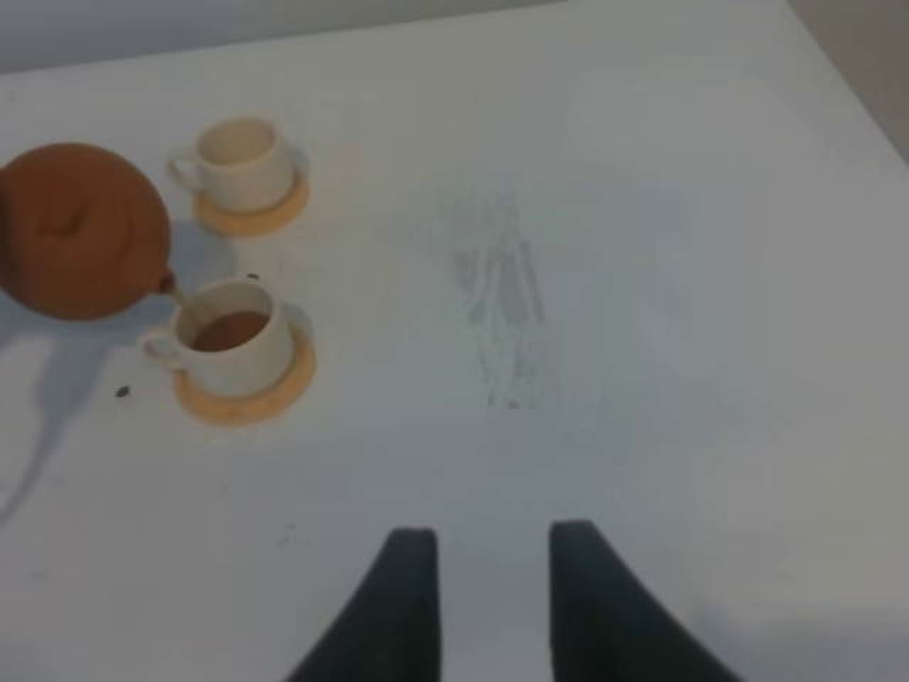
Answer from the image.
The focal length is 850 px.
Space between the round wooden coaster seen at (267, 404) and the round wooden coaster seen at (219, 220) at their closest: 0.094 metres
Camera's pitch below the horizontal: 48°
